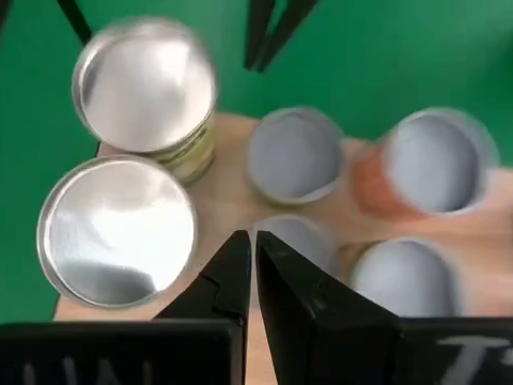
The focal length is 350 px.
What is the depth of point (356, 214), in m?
0.247
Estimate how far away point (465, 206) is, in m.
0.193
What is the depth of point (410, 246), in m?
0.189
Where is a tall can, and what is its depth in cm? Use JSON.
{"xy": [421, 175], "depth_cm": 20.2}
